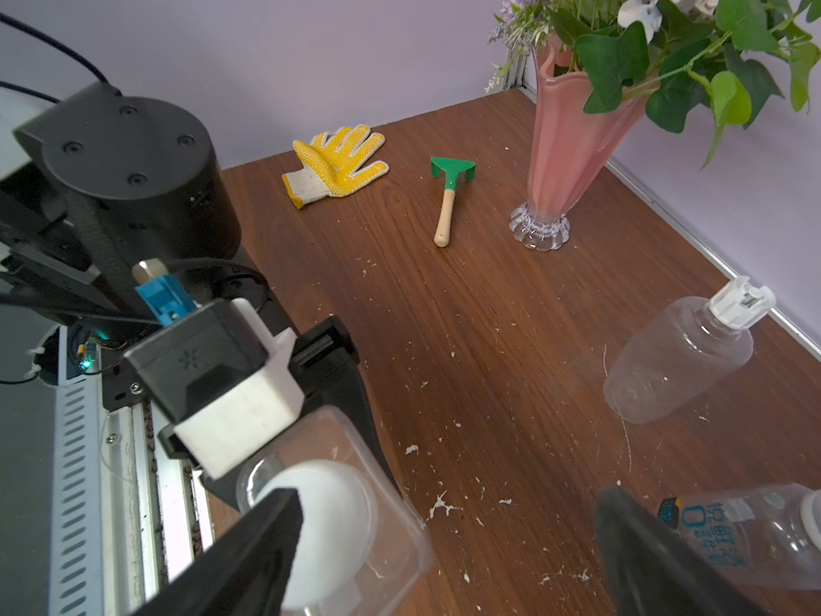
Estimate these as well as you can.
In image terms, the vertical direction the round white cap at 318,557 must move to reach the white bottle cap at 742,302 is up.
Which way the round white cap at 318,557 moves to reach the white bottle cap at 742,302, left or right in the image: right.
Judged by distance to the camera, the white bottle cap at 742,302 versus the round white cap at 318,557 is farther.
